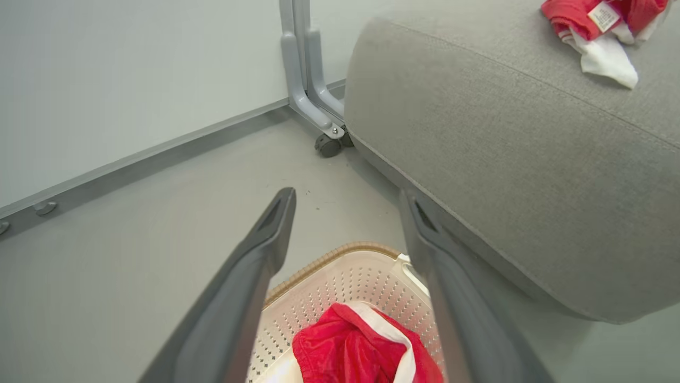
the depth at the grey fabric seat at column 504, row 159, in metres? Round it.
=> 0.31 m
Does the camera see the surface at column 497, row 277 at a greater distance than the surface at column 123, row 178?
=> no
How far is the surface at column 519, row 146 from where the picture was taken, in metres? Round it.
=> 0.29 m
What is the depth value of the surface at column 91, row 35, in metres? Round it.
=> 0.39 m
How far is the surface at column 395, row 323 from where the picture was taken, in metres? Round it.
=> 0.37 m
Determine whether the surface at column 237, row 23 is positioned at a distance of less than 0.73 m from the camera.
=> yes
